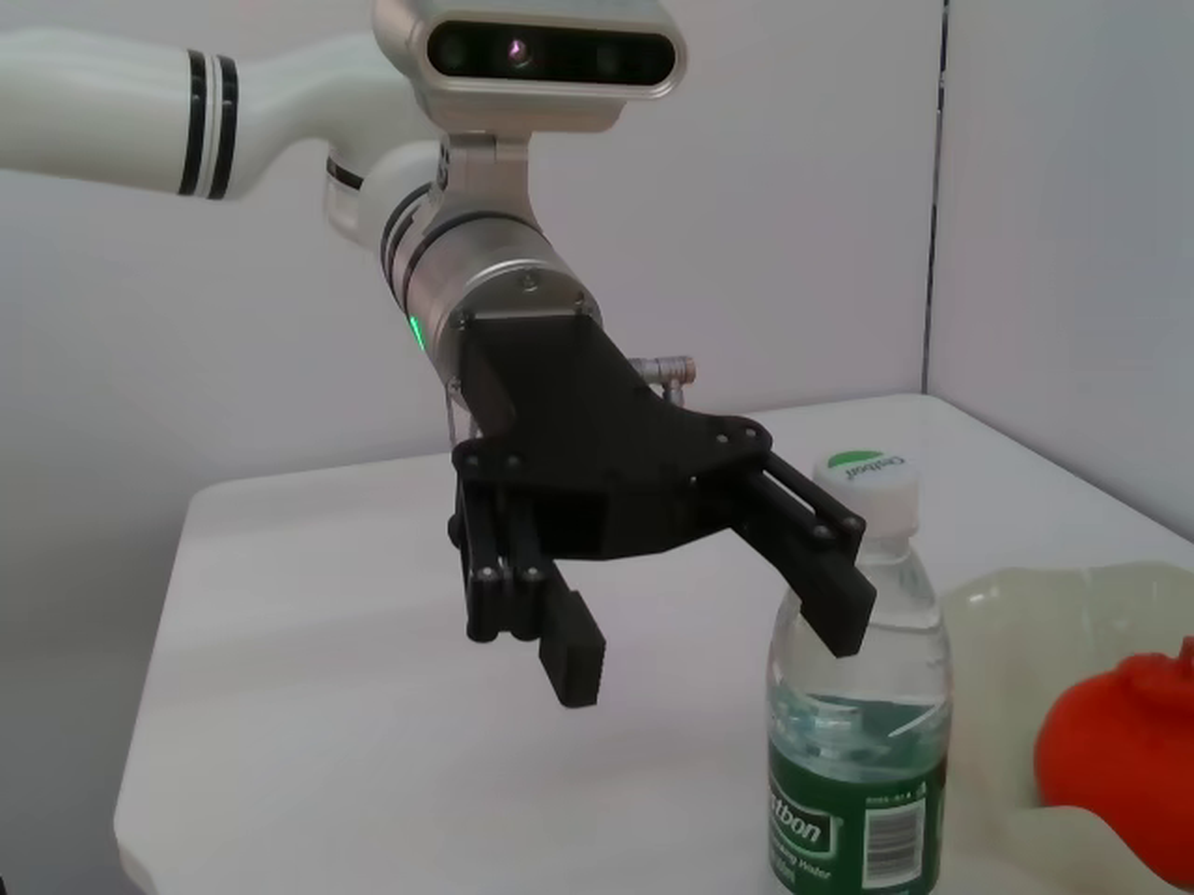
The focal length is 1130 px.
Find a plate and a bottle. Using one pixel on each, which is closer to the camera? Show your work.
Plate: pixel (1045, 606), depth ≈ 52.7 cm
Bottle: pixel (859, 728), depth ≈ 35.7 cm
Compare the depths: 35.7 < 52.7
Closer: bottle
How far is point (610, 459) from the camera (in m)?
0.29
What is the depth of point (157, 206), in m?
0.78
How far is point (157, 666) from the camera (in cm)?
60.1
